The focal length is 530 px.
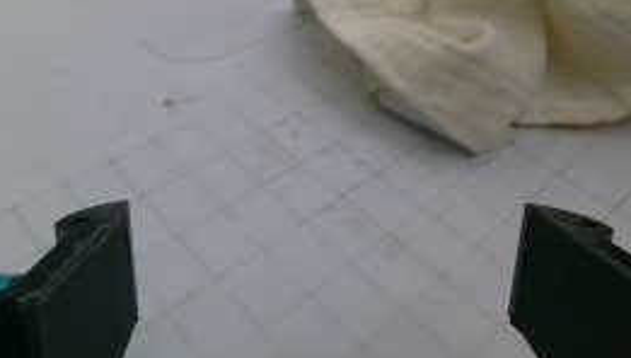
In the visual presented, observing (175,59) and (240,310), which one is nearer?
(240,310)

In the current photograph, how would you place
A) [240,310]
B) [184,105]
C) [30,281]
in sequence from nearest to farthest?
[30,281] < [240,310] < [184,105]

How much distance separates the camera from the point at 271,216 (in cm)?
19.2

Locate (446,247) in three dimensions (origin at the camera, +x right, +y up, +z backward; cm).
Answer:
(4.6, -2.5, -19.0)

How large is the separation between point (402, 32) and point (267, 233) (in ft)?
0.369

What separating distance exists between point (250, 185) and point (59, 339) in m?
0.136

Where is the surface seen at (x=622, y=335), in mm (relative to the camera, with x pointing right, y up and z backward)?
(43, -22, -76)

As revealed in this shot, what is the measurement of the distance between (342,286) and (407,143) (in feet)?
0.263

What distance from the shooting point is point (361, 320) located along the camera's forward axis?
16.5 cm

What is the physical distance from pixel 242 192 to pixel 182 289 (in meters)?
0.047

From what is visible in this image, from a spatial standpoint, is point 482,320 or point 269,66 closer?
point 482,320

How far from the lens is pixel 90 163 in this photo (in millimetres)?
202

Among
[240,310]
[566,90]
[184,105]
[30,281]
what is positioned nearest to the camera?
[30,281]

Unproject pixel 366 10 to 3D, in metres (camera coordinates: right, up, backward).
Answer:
(0.025, 0.084, -0.273)

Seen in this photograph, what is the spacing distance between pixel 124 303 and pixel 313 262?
0.094 meters

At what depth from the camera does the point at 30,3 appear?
284mm

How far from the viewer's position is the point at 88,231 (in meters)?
0.086

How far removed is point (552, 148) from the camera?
236 mm

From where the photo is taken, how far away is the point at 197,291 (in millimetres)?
166

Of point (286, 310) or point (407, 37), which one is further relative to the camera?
point (407, 37)

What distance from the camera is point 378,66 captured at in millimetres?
233

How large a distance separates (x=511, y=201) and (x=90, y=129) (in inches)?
6.81

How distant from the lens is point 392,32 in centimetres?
24.1
